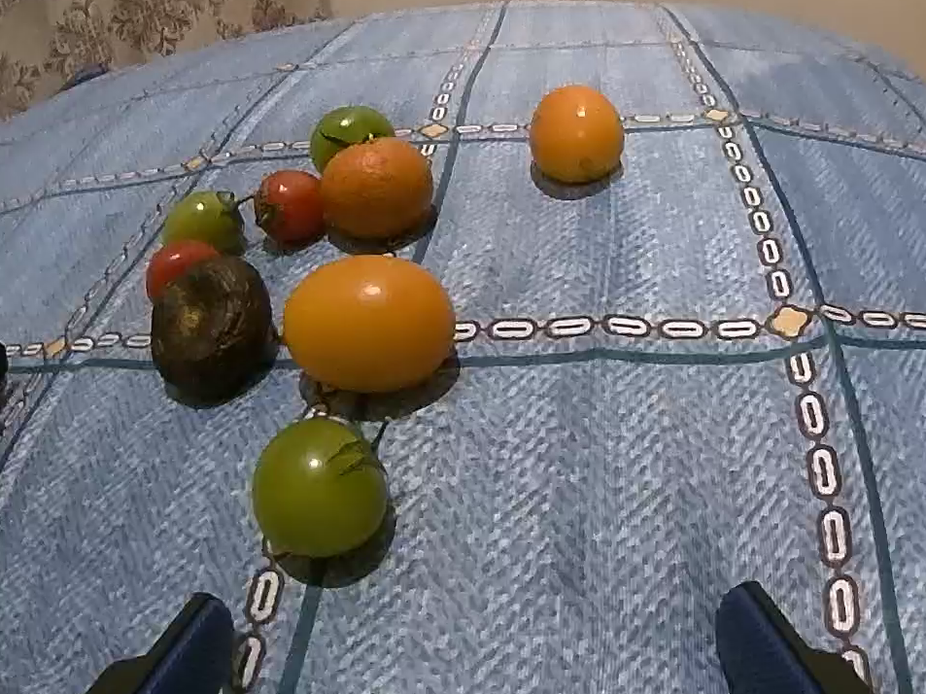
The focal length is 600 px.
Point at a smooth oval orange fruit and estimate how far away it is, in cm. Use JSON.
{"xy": [368, 325], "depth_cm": 13.6}
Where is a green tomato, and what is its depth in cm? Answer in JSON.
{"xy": [320, 482], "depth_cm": 11.3}
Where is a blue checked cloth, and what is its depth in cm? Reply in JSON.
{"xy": [810, 356], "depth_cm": 14.0}
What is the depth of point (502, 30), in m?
0.342
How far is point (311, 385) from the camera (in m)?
0.160
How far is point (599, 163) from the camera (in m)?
0.193
